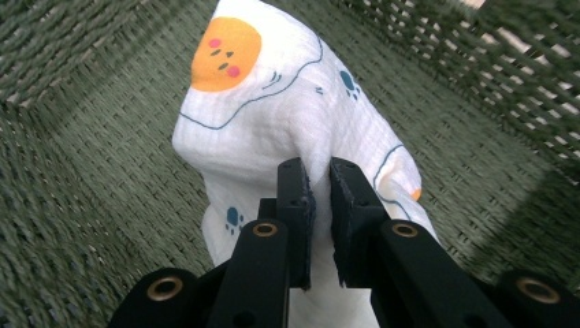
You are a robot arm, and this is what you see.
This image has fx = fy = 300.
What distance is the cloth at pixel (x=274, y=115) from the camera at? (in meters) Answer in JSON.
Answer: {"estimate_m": 0.105}
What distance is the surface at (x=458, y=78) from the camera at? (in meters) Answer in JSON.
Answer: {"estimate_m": 0.202}
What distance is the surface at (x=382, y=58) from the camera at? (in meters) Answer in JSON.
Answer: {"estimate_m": 0.227}
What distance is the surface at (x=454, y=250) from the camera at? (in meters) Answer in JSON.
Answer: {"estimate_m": 0.196}
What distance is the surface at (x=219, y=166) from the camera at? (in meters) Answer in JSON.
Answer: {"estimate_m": 0.118}
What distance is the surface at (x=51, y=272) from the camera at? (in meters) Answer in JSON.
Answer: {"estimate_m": 0.163}
